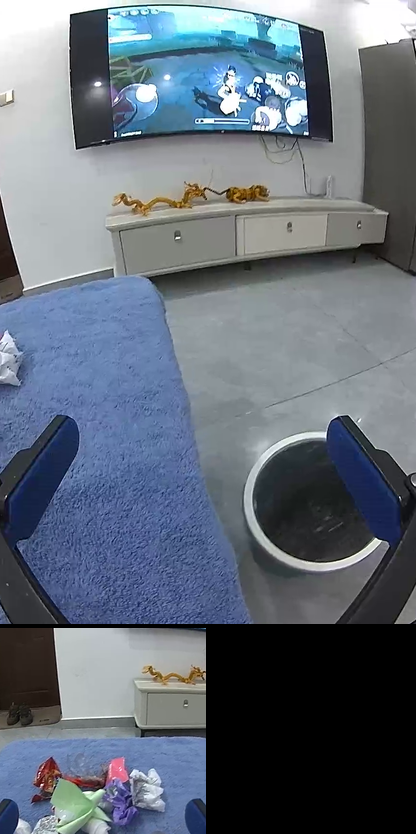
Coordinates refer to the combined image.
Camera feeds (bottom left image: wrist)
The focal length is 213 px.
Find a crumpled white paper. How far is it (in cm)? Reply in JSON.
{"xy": [145, 790], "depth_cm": 32.9}
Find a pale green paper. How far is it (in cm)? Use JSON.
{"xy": [76, 805], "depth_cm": 27.3}
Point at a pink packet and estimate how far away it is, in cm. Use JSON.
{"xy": [117, 769], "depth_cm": 39.0}
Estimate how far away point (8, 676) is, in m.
2.208
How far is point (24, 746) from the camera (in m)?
0.562
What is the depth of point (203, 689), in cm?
133.7
